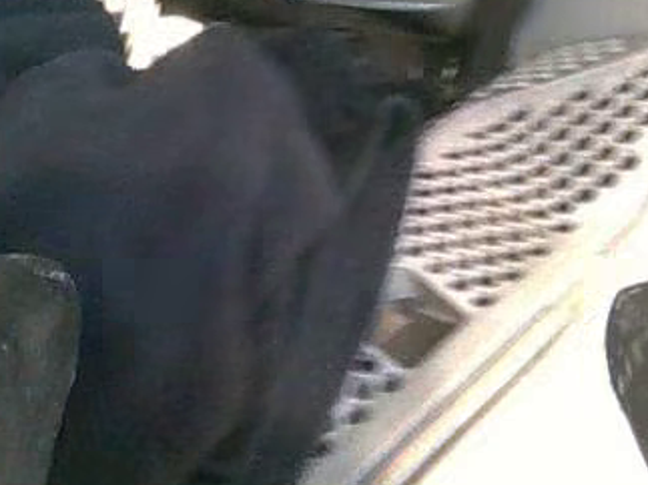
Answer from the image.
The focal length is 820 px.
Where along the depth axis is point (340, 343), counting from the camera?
Approx. 16 cm
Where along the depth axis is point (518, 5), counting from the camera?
Approx. 32 cm
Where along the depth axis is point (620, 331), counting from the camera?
Approx. 10 cm
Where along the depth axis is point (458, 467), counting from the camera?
Approx. 17 cm
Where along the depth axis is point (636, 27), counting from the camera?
Approx. 25 cm
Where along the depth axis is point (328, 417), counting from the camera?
Approx. 16 cm
